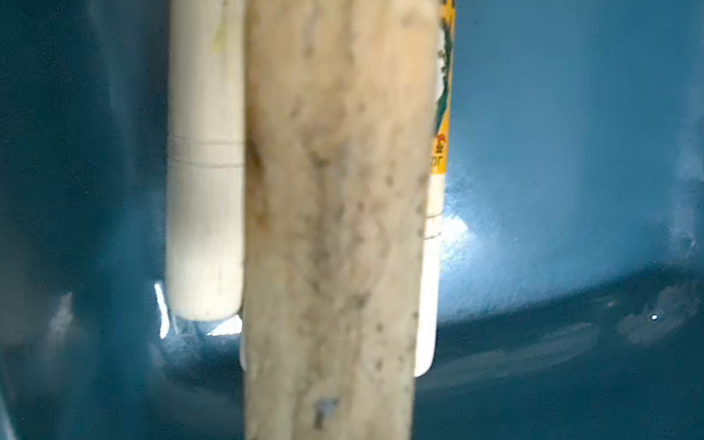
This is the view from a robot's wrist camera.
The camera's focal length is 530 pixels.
(1) How far back from the lens is the spot at <636, 75>?
Solution: I'd say 0.193 m.
(2) Could you tell me how far apart the spot at <508, 25> and the spot at <650, 226> really are?
Solution: 0.096 m or so.
(3) Checking: how far is the spot at <650, 226> from my camera right now?
Solution: Maybe 0.212 m.
(4) Who's closer to the camera, the spot at <508, 25> or the spot at <210, 285>?
Solution: Pretty sure it's the spot at <210, 285>.
(5) What's the z-distance of the spot at <177, 32> from the camera?
Solution: The spot at <177, 32> sits about 0.135 m away.
(6) Identify whichever of the spot at <590, 254> and the spot at <348, 401> lies farther from the camera.
Solution: That would be the spot at <590, 254>.
(7) how far is the spot at <348, 401> from the spot at <636, 75> in real life
Solution: Close to 0.180 m.
(8) Can you estimate how far the spot at <590, 254> is from the spot at <210, 285>?
Solution: About 0.144 m apart.
